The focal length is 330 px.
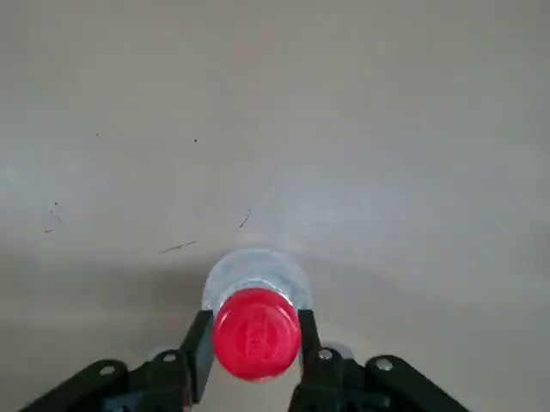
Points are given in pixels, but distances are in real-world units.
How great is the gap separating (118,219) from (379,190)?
267 millimetres

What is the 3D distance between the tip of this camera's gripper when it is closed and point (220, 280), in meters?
0.050

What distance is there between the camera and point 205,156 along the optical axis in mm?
341

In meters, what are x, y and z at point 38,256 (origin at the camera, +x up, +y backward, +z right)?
(-0.048, -0.325, -0.234)

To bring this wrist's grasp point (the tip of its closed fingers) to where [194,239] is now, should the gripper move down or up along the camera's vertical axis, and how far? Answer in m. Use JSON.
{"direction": "up", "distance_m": 0.023}

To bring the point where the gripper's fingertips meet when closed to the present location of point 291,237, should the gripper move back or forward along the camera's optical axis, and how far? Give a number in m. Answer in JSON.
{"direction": "forward", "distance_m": 0.181}

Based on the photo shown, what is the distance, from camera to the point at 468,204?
347 millimetres

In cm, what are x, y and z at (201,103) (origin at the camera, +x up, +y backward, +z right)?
(10.9, -34.7, -7.8)

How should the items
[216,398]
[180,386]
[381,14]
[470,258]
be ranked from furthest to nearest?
[381,14]
[470,258]
[216,398]
[180,386]

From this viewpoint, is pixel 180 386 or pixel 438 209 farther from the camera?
pixel 438 209

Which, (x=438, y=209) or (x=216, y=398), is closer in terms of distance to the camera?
(x=216, y=398)

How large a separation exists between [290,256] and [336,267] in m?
0.047

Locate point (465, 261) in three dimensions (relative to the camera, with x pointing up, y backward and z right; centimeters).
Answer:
(-5.6, -34.1, 19.5)

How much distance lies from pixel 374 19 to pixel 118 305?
1.323 feet

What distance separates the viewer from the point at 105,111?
1.122 feet

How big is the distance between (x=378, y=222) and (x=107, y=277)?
0.276 m

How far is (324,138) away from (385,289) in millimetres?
167

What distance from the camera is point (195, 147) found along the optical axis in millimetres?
342

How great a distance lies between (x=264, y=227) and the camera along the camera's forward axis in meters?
0.336

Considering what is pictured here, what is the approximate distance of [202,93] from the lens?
13.69 inches

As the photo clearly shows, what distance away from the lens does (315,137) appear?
1.141 feet

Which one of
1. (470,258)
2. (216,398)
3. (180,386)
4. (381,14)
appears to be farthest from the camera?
(381,14)

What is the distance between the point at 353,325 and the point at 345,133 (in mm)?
197

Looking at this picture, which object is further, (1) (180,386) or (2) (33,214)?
(2) (33,214)

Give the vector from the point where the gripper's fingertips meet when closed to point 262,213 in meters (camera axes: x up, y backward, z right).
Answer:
(0.049, -0.182, -0.005)

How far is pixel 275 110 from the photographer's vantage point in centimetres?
34.9

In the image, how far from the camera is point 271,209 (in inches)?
13.32
